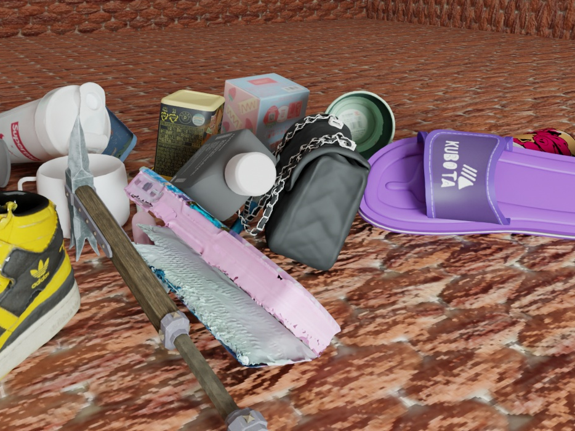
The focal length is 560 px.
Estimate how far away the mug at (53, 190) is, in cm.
60.8
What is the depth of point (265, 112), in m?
0.755
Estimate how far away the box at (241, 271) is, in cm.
45.8
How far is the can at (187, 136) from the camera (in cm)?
73.0
